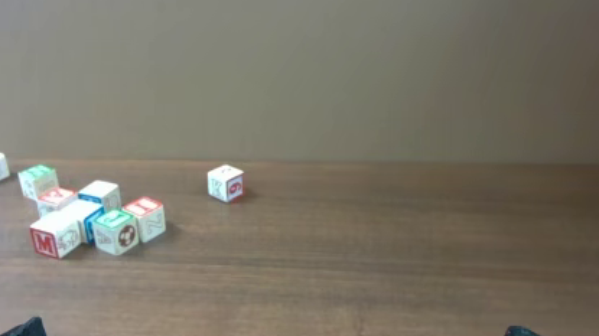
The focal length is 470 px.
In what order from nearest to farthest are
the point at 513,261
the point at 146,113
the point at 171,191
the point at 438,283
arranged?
1. the point at 438,283
2. the point at 513,261
3. the point at 171,191
4. the point at 146,113

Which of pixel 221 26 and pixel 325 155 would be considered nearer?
pixel 221 26

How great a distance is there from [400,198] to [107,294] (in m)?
0.33

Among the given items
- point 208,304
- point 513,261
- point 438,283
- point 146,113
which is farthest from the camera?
point 146,113

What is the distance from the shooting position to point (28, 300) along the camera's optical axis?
1.192 ft

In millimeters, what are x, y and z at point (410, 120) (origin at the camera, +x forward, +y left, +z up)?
(629, -146, 62)

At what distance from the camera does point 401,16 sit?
1.882 ft

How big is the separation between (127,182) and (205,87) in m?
0.15

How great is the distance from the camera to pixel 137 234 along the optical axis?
44.0 centimetres

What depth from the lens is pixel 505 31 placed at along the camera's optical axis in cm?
58.7

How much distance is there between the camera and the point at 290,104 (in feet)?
2.01

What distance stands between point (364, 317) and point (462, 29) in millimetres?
389

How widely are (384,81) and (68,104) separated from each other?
1.351ft

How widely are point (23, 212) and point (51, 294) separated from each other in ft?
0.52

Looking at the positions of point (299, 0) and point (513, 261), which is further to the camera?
point (299, 0)

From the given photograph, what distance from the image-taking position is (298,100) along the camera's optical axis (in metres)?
0.61

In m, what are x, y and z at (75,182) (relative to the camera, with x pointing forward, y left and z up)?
(0.556, 0.273, -0.018)

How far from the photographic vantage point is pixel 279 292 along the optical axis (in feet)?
1.27

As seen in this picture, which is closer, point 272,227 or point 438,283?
point 438,283

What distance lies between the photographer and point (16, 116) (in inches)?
23.68

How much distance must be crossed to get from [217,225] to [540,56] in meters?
0.45

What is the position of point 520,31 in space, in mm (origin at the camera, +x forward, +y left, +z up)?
(588, -269, 167)

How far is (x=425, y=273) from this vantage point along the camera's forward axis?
0.42 m
